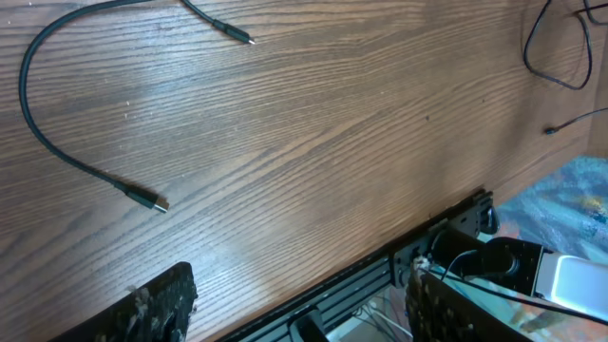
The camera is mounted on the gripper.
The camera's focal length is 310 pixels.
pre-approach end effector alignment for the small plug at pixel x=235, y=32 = 2.6 inches to the left, 2.4 inches up
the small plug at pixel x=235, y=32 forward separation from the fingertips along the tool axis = 9.7 inches
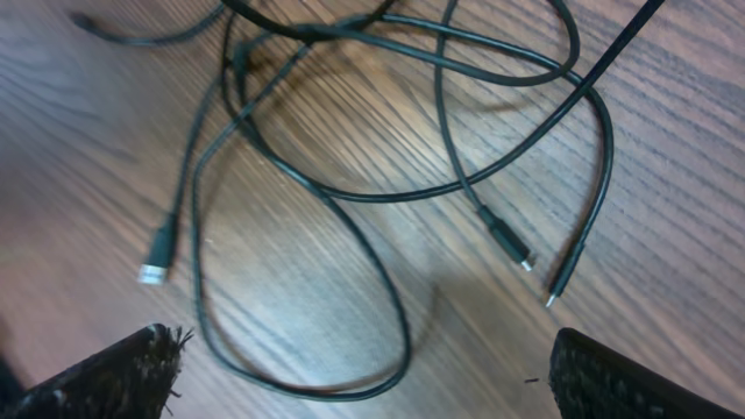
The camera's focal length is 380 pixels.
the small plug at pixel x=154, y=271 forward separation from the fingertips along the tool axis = 5.9 inches
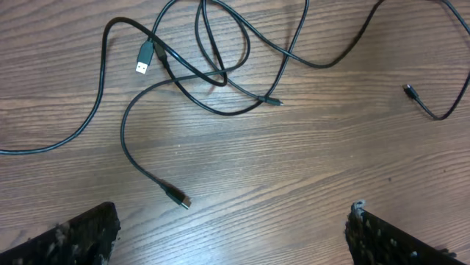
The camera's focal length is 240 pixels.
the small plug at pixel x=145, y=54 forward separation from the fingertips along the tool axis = 9.8 inches
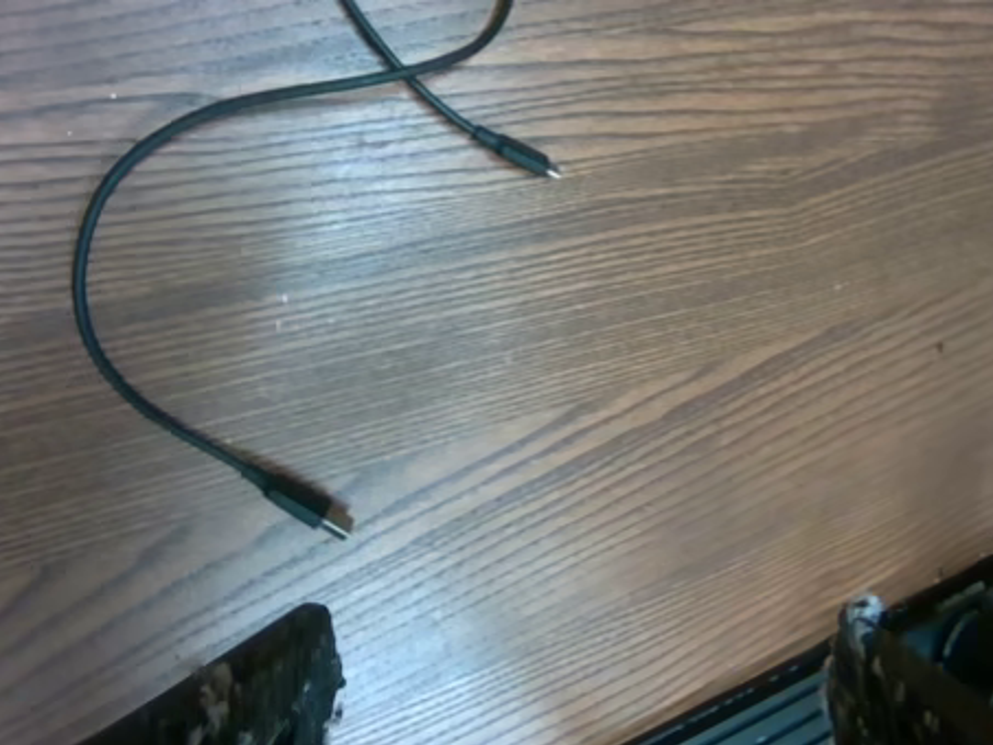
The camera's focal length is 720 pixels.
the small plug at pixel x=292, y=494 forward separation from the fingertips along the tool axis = 6.9 inches
